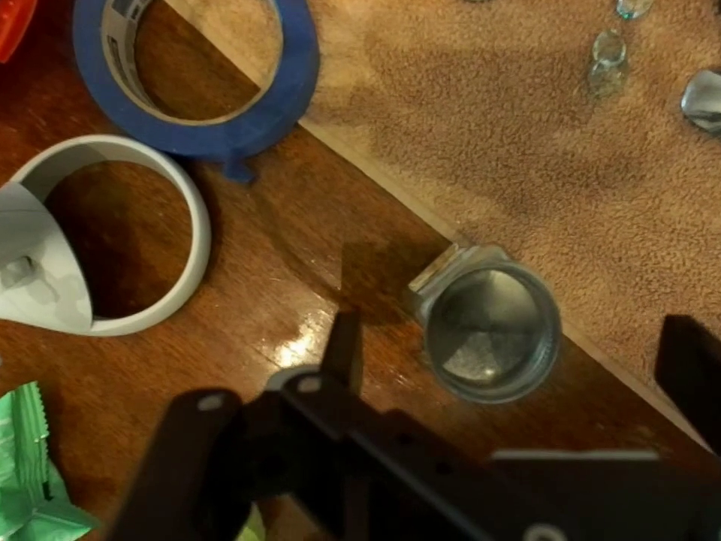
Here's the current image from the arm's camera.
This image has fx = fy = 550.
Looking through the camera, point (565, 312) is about 0.281 meters away.
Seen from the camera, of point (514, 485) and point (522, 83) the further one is point (522, 83).
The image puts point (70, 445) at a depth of 0.287 meters.
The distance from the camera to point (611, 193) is 0.279 meters.
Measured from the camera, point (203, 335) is 0.287 meters away.
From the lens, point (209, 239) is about 0.272 meters away.
